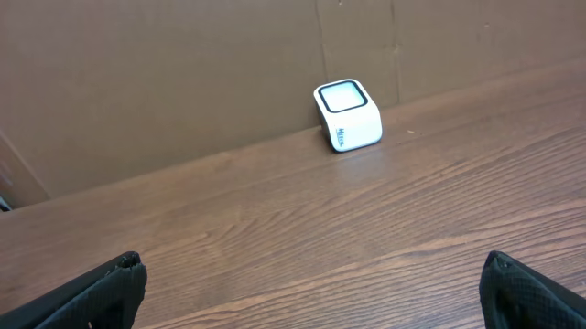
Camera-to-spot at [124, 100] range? 55.2 cm
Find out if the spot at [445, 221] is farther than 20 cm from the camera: Yes
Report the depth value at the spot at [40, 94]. 52.7 cm
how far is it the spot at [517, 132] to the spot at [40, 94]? 80.1 cm
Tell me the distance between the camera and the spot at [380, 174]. 43.2 cm
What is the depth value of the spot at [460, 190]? 36.6 cm
